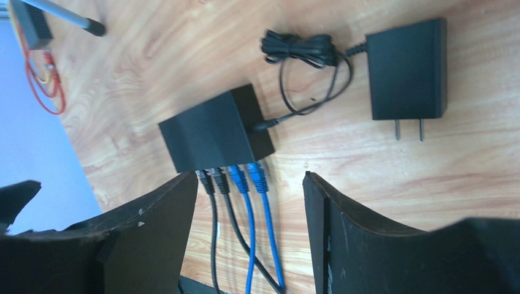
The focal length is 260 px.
Operator: Does the plug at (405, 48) lie within pixel columns 0 to width / 2?
Robot: No.
Operator: Coming at the plug from the side opposite the gripper: is that from the right or left in the image?
Robot: Right.
